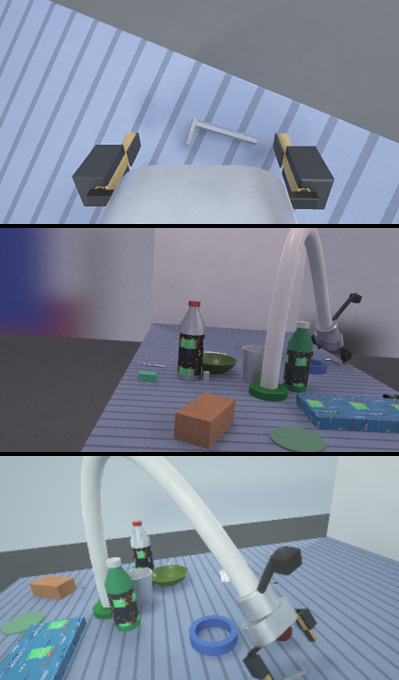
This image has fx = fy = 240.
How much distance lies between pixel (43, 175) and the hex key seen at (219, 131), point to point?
7.8 inches.
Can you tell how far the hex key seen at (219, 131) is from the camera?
8.1 inches.
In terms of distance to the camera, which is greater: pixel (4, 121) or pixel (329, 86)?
Pixel (329, 86).
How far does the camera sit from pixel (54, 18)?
11.0 inches.
